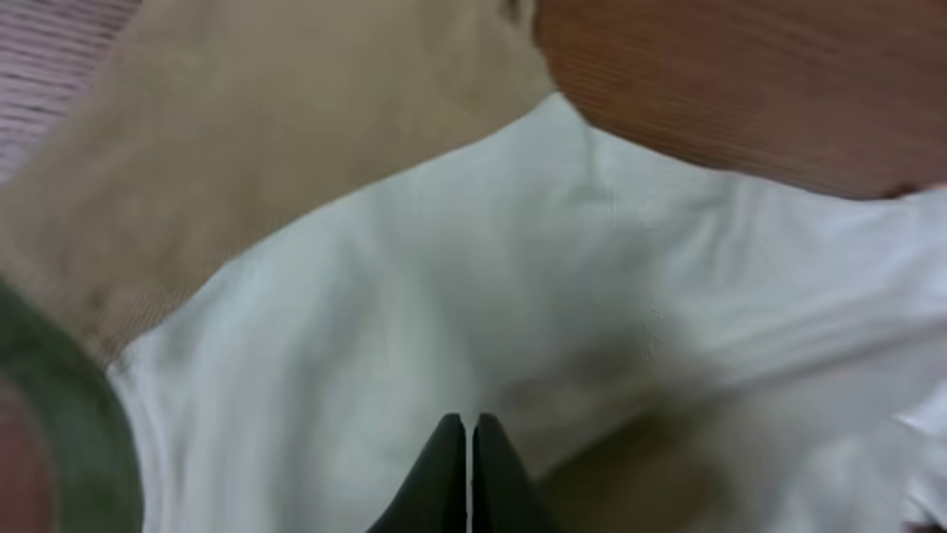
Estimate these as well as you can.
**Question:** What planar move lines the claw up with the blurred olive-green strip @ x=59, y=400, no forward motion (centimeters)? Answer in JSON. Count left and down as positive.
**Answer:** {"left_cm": 9.0, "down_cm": -0.1}

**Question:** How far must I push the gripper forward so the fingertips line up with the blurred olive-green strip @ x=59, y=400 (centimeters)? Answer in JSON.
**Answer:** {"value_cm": 0.9}

